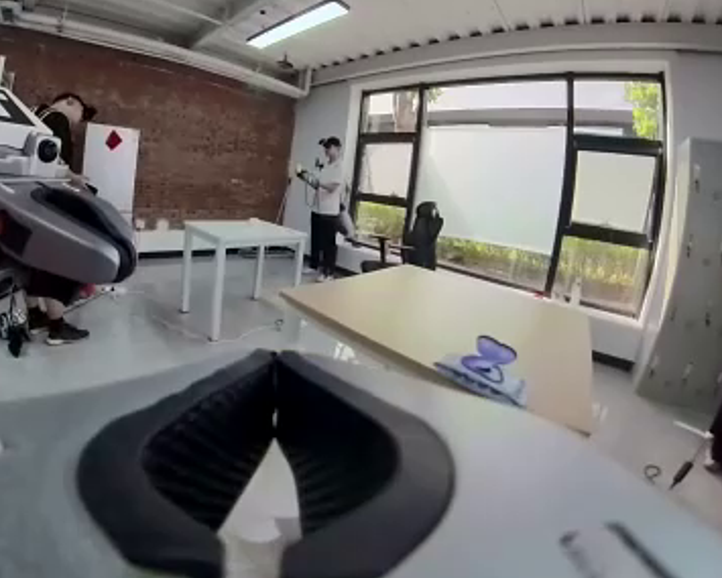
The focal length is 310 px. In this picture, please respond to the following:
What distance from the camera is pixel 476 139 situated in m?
3.299

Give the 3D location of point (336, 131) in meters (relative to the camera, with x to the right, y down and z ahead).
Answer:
(-0.270, -2.210, 3.971)

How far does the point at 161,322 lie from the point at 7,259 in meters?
2.362

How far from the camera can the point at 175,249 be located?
11.593 ft

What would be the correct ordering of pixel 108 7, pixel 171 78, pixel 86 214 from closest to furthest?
1. pixel 86 214
2. pixel 108 7
3. pixel 171 78

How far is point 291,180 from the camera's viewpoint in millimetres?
4625

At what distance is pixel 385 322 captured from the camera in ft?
3.508

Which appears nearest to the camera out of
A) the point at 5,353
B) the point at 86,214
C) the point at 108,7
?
the point at 86,214

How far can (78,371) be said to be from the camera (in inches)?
52.24

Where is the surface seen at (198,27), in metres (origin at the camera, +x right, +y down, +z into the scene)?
(-1.759, -2.969, 2.316)

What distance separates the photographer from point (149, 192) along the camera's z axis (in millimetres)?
2984

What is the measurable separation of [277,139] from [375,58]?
1.929 m

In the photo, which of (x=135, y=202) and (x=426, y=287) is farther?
(x=135, y=202)

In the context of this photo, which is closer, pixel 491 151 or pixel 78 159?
pixel 78 159

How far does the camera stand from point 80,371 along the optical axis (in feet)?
4.369

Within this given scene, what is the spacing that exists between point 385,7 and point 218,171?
2920 mm

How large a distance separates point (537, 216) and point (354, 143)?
2.539m

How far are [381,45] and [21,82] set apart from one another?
4202 millimetres

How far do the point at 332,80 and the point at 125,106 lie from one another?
2871 mm

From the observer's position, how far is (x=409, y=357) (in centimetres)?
88.4

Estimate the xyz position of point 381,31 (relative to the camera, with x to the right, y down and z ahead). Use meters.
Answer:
(0.390, -2.713, 2.624)

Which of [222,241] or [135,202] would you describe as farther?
[135,202]

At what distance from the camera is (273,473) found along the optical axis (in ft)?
4.587
